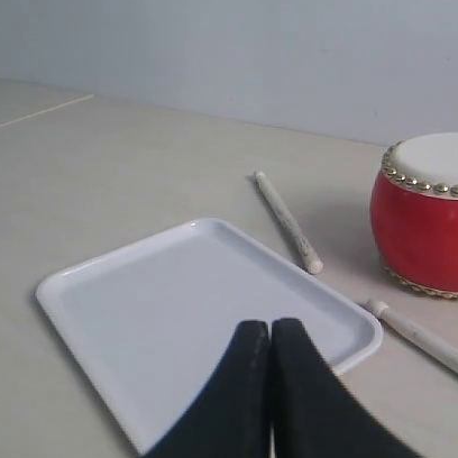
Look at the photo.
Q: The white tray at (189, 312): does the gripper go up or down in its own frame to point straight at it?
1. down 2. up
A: 1.
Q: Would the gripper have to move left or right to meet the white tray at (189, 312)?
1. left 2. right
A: 1.
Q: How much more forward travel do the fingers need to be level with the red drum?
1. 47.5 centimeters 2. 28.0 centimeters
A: 2.
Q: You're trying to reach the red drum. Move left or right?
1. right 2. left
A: 1.
